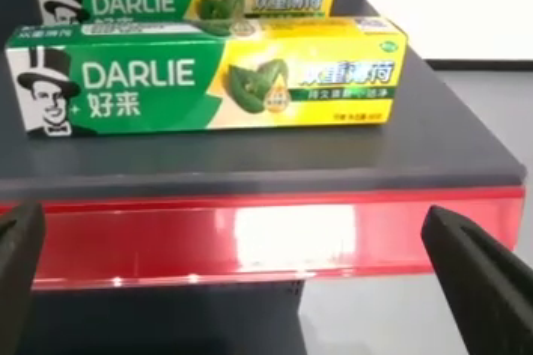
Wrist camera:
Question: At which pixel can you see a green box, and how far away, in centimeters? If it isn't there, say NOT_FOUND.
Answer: x=205, y=74, 23.7 cm

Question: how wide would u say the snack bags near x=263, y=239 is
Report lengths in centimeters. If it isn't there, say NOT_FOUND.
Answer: NOT_FOUND

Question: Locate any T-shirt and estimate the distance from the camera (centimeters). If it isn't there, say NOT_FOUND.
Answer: NOT_FOUND

